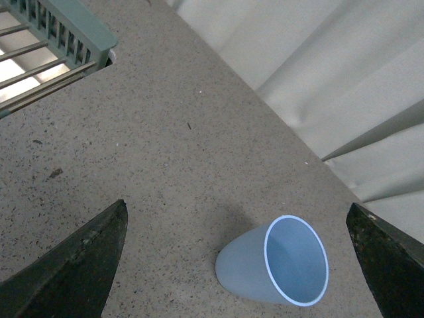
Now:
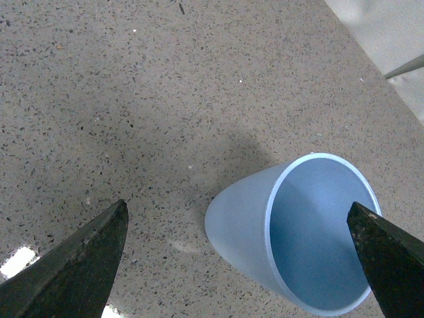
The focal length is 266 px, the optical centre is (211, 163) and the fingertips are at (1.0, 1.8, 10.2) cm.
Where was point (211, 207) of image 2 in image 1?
[219, 258]
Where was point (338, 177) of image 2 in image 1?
[301, 231]
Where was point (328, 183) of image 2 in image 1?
[294, 236]
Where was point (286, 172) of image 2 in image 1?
[270, 227]
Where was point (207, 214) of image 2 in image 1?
[216, 263]
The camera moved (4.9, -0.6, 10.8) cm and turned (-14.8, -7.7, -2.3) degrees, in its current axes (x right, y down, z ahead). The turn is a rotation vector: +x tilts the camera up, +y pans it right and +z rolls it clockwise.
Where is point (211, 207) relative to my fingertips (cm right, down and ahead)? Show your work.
Match in image 1: (219, 258)
Lens distortion: small
Without the rotation = (219, 258) rotated by (14.8, 7.7, 2.3) degrees = (252, 187)
Disparity in x = 252 - 211 = 41 px
Pixels from centre = 252 - 211 = 41 px
Depth = (focal length · move right - pixels from centre · move ahead) / disparity = (266 · 4.9 - 41 · 10.8) / 41 = (1303.4 - 442.8) / 41 = 860.6 / 41 = 21.0 cm
Right of the camera = (x - centre x) · depth / focal length = (211 - 211) · 21.0 / 266 = 0.0 cm
Down from the camera = (y - centre y) · depth / focal length = (207 - 163) · 21.0 / 266 = 3.5 cm
Offset = (right, down, depth) - fingertips = (0.0, 3.5, 21.0) - (1.0, 1.8, 10.2) = (-1.0, 1.7, 10.8) cm
Between the fingers? no
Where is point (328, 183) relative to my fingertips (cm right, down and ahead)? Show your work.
Match in image 1: (294, 236)
Lens distortion: small, but there's too little parallax to triangulate reliably
Depth by eye ≈ 15.9 cm
Right of the camera = (x - centre x) · depth / focal length = (328 - 211) · 15.9 / 266 = 7.0 cm
Down from the camera = (y - centre y) · depth / focal length = (183 - 163) · 15.9 / 266 = 1.2 cm
Offset = (right, down, depth) - fingertips = (7.0, 1.2, 15.9) - (1.0, 1.8, 10.2) = (6.0, -0.6, 5.7) cm
Between the fingers? no
